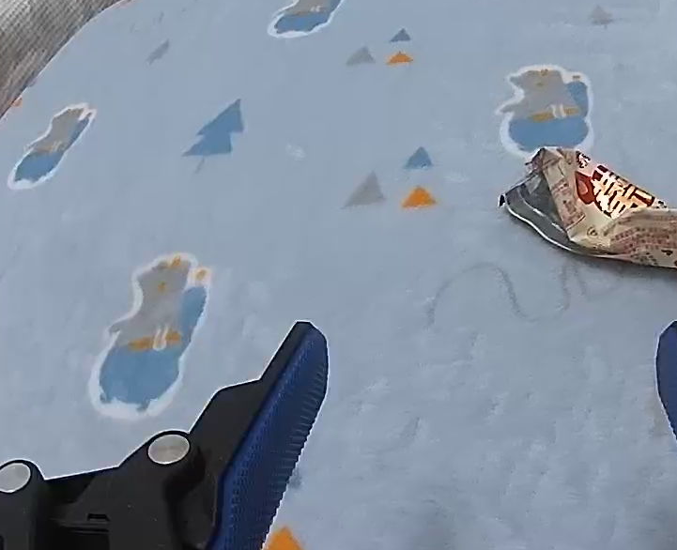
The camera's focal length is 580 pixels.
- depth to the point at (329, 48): 386 mm
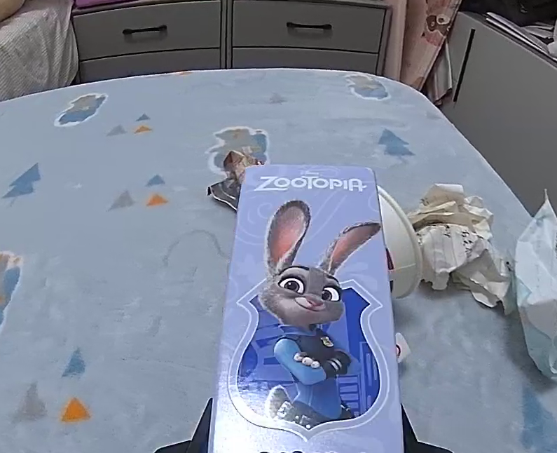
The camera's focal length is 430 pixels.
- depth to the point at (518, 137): 902 mm
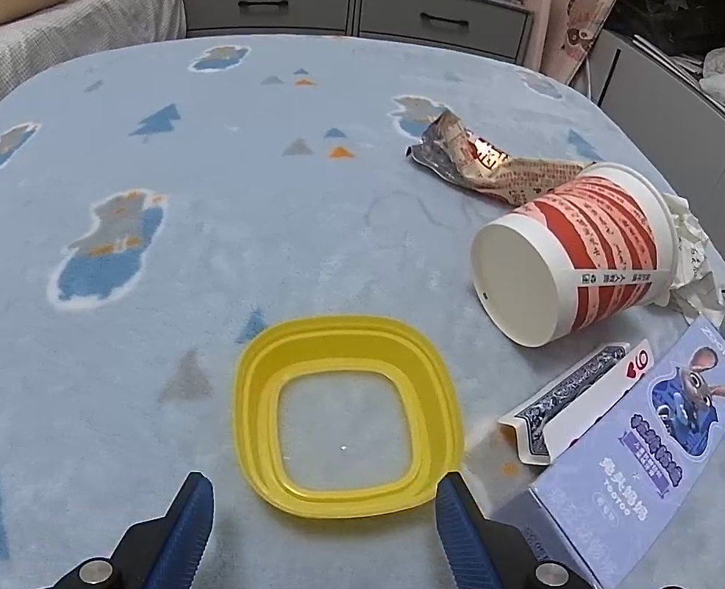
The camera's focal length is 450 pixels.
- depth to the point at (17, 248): 196 mm
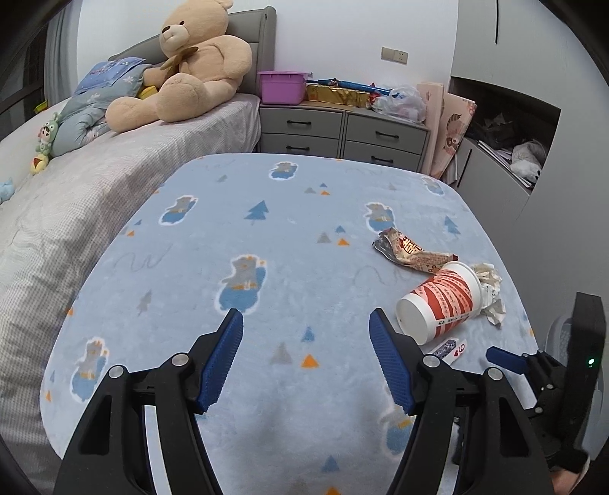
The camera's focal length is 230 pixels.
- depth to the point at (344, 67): 1068 mm
